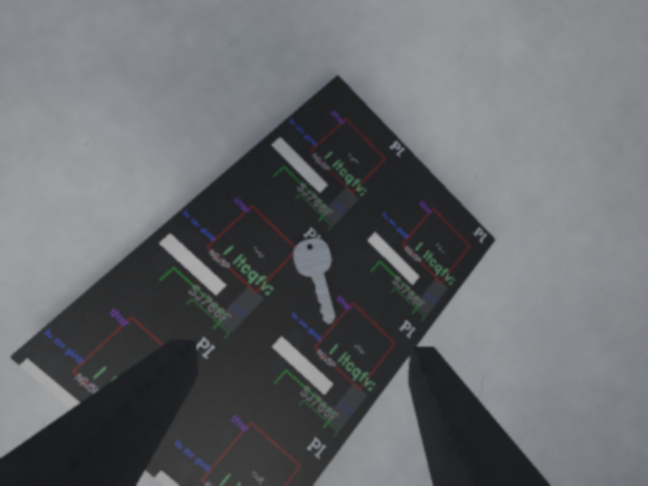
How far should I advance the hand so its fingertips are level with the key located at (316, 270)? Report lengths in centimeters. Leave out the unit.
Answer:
9
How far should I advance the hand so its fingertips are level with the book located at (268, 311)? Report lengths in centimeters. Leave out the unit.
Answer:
8
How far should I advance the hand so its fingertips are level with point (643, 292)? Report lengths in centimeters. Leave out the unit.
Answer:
18
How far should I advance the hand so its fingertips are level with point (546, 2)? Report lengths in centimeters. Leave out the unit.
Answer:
25
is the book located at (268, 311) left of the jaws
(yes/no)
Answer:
Yes
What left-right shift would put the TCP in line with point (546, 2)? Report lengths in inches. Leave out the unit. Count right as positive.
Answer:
8
